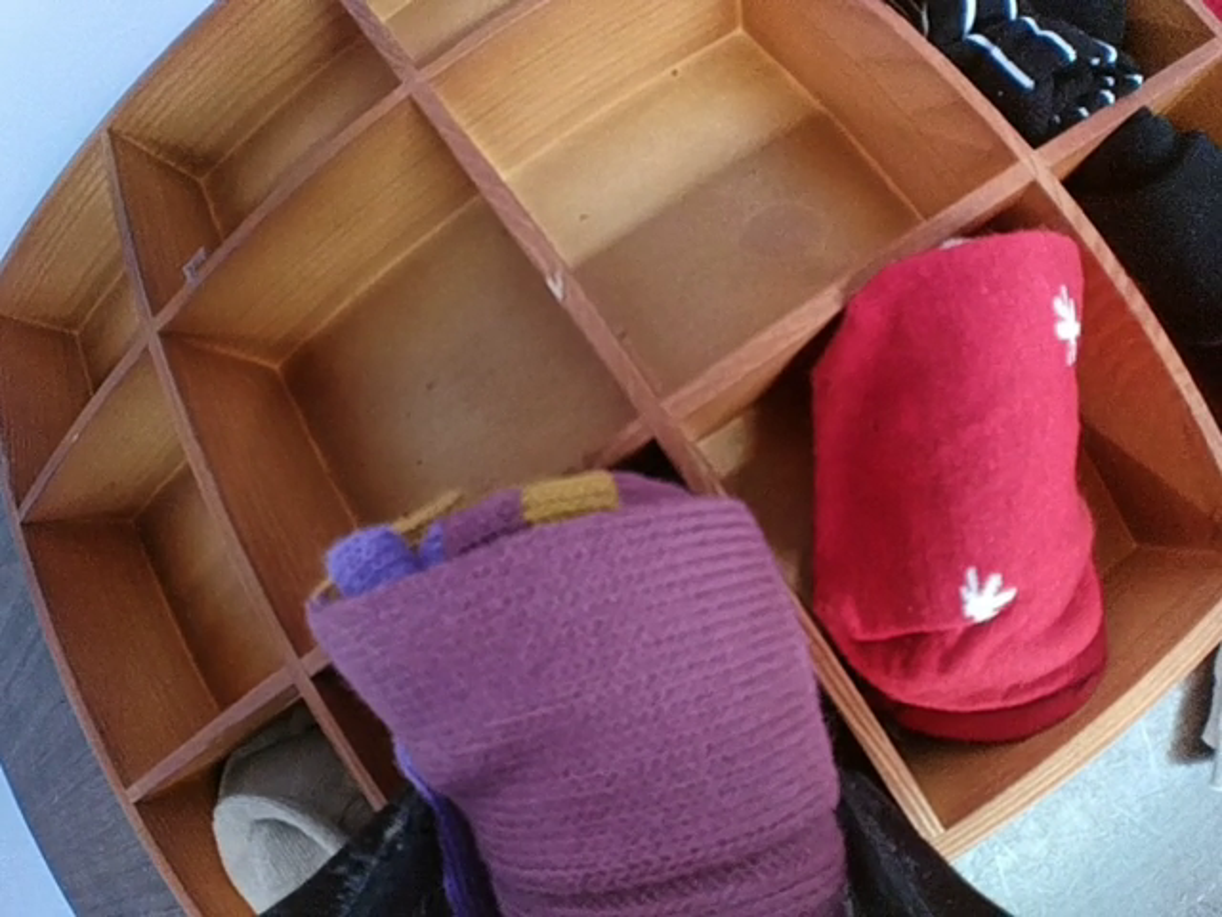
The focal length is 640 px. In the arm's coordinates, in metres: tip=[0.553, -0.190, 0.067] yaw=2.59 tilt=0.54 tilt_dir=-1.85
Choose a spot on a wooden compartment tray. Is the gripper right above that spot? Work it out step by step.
Wooden compartment tray: pixel (379, 256)
Spot straight below the gripper: (633, 804)
Offset right in the picture ≈ -0.072 m
Offset up in the picture ≈ 0.113 m
Picture right, in the arm's axes = (cos(yaw), sin(yaw)) = (cos(2.59), sin(2.59)) = (-0.852, 0.524)
Picture up, in the arm's axes = (-sin(yaw), cos(yaw)) = (-0.524, -0.852)
Move = offset right × picture right + offset up × picture up = -0.072 × (-0.852, 0.524) + 0.113 × (-0.524, -0.852) = (0.002, -0.134) m
Target = tip + move = (0.553, -0.190) + (0.002, -0.134) = (0.555, -0.324) m
Length of the move = √(0.002² + (-0.134)²) = 0.134 m
Lined up (within 0.02 m)? 0.134 ≥ 0.02, so no
